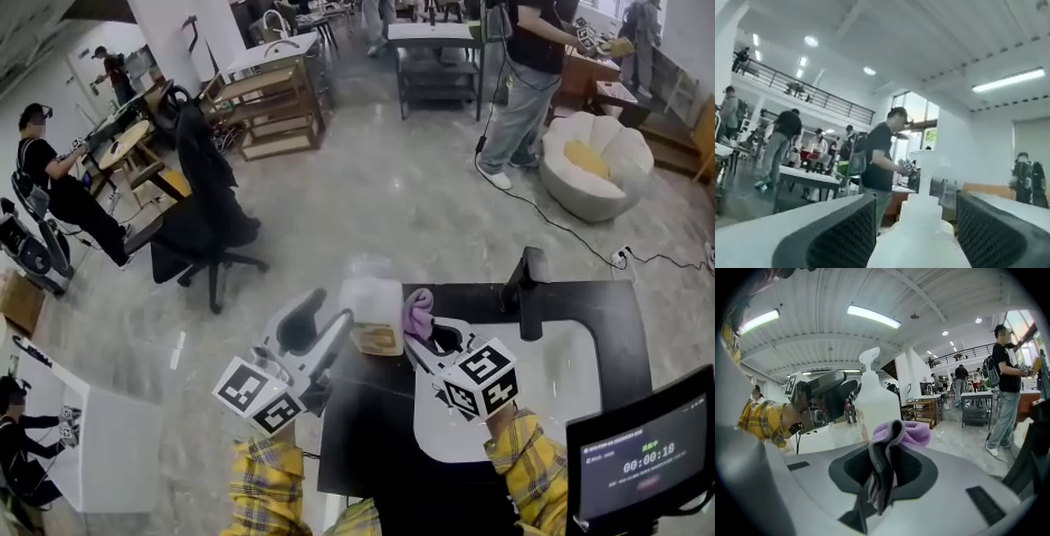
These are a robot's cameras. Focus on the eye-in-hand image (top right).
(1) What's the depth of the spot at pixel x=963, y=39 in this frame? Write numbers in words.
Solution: Seven feet
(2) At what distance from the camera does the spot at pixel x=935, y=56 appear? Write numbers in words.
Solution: Eight feet
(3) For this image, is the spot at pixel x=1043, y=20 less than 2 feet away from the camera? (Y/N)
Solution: N
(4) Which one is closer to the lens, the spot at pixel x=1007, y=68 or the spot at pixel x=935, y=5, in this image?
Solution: The spot at pixel x=935, y=5
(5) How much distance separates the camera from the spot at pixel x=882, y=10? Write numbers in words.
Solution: Six feet
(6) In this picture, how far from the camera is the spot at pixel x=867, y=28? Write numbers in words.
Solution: Seven feet
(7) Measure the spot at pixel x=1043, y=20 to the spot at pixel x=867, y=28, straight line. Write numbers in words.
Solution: Eight feet
